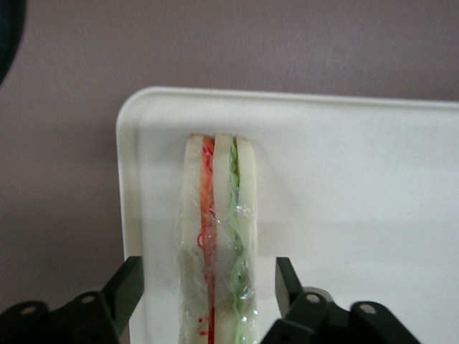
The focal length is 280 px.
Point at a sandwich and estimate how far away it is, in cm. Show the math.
Pixel: (219, 237)
Opposite edges: (179, 239), (256, 238)
Size in pixels = √((256 - 179)² + (239 - 238)²) = 77 px
Real size ≈ 4.7 cm
Distance from the camera = focal length · real size / size in pixels = 280 · 4.7 / 77 = 17.1 cm
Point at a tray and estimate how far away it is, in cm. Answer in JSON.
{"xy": [344, 186], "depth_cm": 21.8}
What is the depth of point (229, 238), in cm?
16.2
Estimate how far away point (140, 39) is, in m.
0.200
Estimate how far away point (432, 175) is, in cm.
21.1
